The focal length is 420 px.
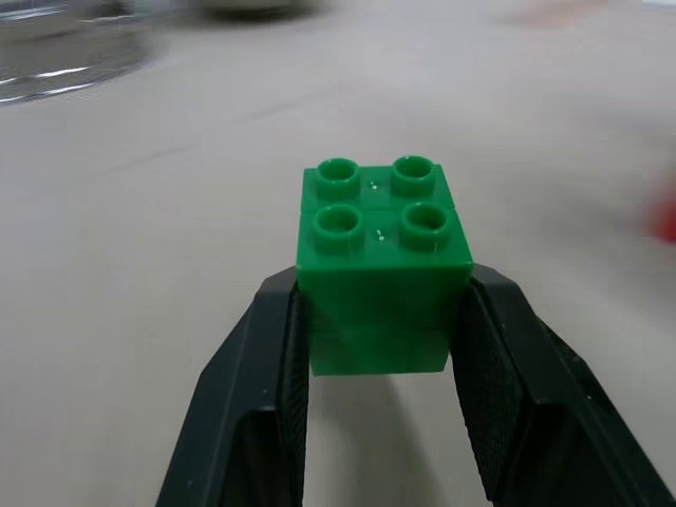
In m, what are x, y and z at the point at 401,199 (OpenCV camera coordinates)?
(0.014, -0.012, 0.090)

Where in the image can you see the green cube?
[382,259]

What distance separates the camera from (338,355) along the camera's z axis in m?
0.096

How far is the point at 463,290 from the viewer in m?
0.080

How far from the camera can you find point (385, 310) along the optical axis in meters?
0.083

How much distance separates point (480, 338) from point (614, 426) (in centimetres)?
2.3

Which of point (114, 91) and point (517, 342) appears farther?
point (114, 91)

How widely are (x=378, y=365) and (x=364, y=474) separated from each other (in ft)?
0.104

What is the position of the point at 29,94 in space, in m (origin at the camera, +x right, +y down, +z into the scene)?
(-0.236, -0.123, 0.314)

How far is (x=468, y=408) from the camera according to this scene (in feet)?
0.261

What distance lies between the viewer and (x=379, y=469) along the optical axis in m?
0.108

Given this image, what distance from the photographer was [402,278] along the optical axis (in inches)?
3.05

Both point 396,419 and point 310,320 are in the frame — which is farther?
point 396,419

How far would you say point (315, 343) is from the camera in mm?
92

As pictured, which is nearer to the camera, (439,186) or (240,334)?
(240,334)

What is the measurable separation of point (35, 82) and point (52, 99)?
0.015 metres

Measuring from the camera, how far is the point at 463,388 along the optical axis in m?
0.083
